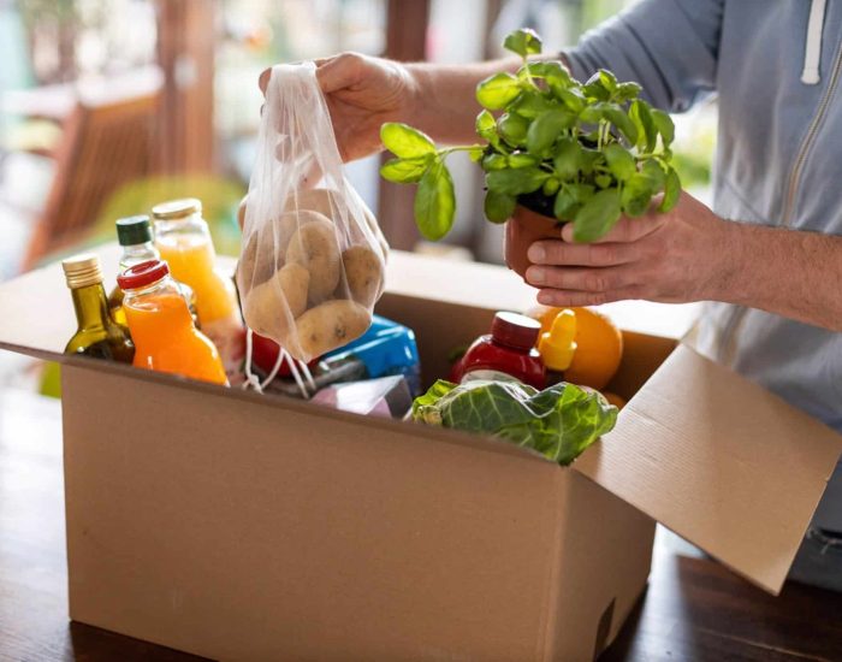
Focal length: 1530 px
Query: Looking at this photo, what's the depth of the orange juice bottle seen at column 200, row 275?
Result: 149 cm
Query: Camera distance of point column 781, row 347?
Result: 157 cm
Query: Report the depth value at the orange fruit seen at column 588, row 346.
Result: 150 cm
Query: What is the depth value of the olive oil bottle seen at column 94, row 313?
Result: 135 cm
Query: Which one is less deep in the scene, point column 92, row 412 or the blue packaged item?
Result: point column 92, row 412
